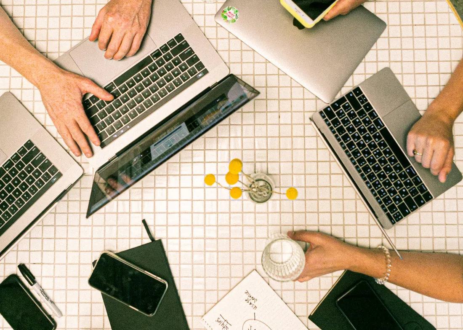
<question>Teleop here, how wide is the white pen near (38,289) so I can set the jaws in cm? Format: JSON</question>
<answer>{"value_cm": 1.4}</answer>
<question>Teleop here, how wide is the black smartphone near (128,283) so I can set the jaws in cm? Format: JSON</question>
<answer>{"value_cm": 7.6}</answer>
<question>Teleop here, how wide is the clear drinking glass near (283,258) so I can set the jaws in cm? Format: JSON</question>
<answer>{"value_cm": 8.5}</answer>
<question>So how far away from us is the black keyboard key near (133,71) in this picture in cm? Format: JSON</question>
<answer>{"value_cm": 80.7}</answer>
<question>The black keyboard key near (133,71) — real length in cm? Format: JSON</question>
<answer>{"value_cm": 8.7}</answer>
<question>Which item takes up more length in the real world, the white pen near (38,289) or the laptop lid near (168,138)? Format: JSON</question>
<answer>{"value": "laptop lid"}</answer>
